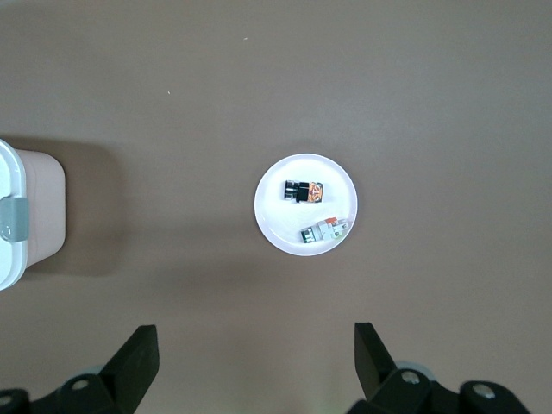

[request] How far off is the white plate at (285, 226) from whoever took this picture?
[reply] 24.4 inches
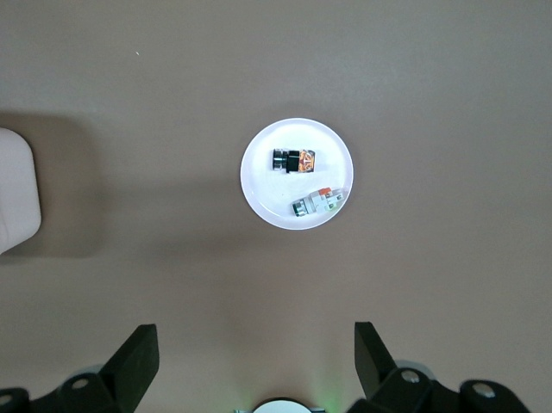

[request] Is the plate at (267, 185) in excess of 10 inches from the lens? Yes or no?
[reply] yes
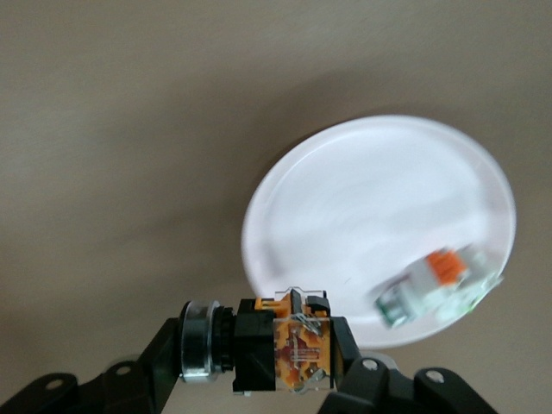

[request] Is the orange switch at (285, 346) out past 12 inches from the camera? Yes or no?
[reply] no
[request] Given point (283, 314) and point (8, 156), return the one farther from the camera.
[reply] point (8, 156)
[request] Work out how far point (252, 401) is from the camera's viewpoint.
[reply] 13.4 inches
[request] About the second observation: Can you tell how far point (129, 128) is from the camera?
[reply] 22.0 inches
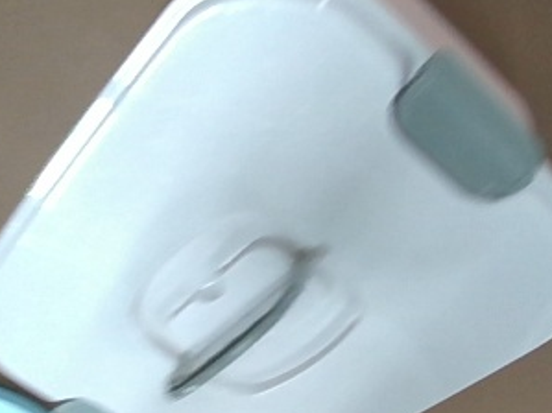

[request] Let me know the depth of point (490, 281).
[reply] 12.7 inches
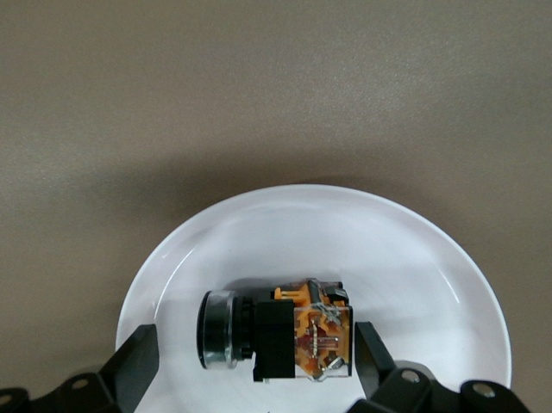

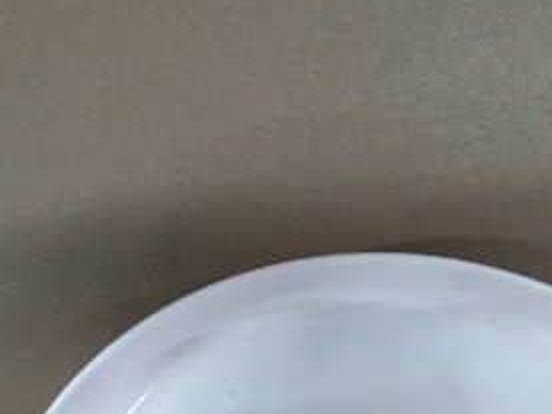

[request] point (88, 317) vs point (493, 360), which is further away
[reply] point (88, 317)
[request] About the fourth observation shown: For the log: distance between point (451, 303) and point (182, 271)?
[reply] 5.4 inches
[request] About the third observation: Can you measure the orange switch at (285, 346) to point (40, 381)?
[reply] 3.3 inches
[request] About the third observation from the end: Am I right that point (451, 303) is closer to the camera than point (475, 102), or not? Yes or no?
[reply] no
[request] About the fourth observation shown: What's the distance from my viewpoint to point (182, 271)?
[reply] 14.5 inches
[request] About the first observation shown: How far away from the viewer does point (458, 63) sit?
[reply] 22.7 inches
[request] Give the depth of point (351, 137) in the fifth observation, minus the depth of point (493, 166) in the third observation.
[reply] -2.3 inches
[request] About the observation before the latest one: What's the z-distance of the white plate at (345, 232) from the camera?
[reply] 6.1 inches
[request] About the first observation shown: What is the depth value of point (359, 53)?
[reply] 22.9 inches
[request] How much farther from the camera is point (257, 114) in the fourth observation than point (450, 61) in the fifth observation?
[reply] 6.2 inches
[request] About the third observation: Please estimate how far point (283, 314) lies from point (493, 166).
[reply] 6.6 inches
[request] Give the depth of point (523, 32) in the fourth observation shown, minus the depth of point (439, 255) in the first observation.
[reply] -8.1 inches
